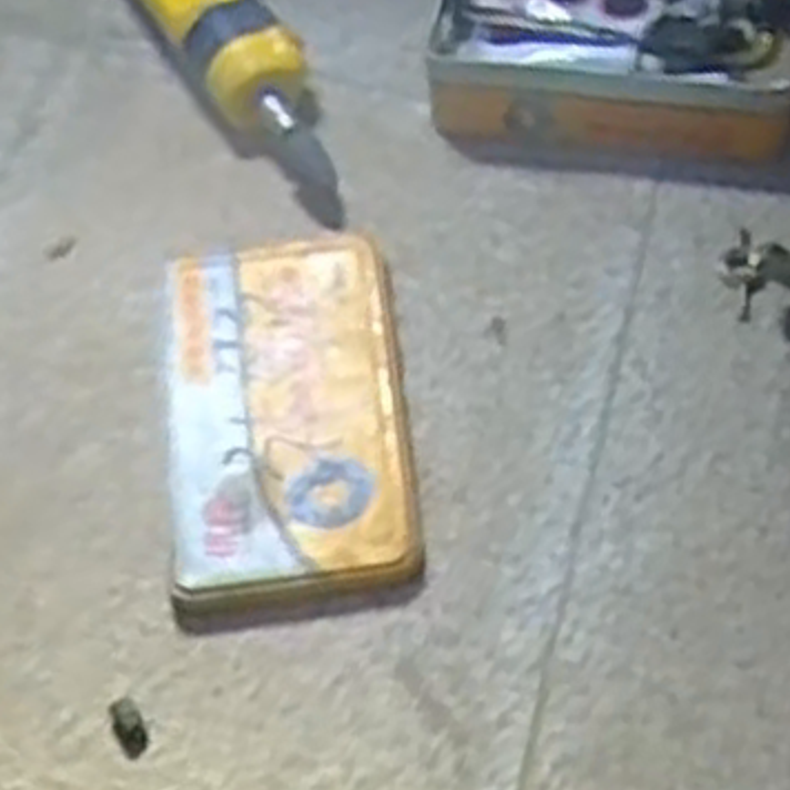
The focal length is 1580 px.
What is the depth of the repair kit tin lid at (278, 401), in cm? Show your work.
Opposite edges: (293, 240), (293, 602)
Physical size: about 15.0 cm
Apparent size = 602 - 240 = 362 px
Depth = focal length * physical size / apparent size = 1580 * 15.0 / 362 = 65.5 cm
